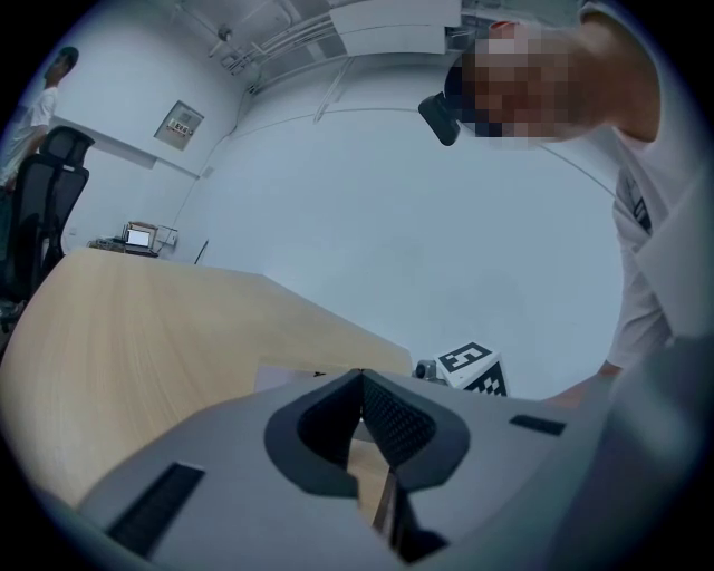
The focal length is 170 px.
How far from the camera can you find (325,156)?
942 millimetres

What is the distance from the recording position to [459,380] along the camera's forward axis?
0.141 meters

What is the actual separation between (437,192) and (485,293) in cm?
52.6

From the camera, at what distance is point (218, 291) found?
0.509 meters

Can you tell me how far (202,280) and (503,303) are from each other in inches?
49.43

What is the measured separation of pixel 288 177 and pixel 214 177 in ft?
4.664

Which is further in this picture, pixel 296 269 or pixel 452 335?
pixel 296 269

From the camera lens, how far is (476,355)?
16.6 cm

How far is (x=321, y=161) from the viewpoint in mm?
948

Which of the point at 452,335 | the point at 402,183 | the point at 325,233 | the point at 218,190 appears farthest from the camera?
the point at 218,190

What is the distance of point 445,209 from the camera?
699 millimetres

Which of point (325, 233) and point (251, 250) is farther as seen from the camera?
point (251, 250)

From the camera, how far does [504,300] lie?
0.598m

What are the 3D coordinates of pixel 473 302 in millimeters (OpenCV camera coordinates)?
(504, 77, 646)

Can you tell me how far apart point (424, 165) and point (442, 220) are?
1.080ft

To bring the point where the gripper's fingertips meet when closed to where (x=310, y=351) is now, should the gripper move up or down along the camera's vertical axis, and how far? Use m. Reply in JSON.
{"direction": "down", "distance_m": 0.129}

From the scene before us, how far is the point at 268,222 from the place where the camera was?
1062 mm

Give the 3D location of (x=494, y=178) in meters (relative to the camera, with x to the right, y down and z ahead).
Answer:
(0.683, -0.532, 0.616)

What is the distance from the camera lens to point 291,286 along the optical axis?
958mm

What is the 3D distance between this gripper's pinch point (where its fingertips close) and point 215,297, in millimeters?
597

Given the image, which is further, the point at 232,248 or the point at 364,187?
the point at 232,248

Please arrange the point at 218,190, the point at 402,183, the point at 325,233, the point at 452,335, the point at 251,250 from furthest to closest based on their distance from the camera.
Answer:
1. the point at 218,190
2. the point at 251,250
3. the point at 325,233
4. the point at 402,183
5. the point at 452,335

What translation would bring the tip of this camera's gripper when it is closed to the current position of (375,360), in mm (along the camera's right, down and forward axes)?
(51, 197, 416)

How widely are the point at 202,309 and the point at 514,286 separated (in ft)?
3.751

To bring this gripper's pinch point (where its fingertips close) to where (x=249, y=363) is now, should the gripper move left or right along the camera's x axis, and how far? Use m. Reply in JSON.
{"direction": "left", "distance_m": 0.226}

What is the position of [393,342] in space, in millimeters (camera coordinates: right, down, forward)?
(166, 270, 751)

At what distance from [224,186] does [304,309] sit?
1.738 meters
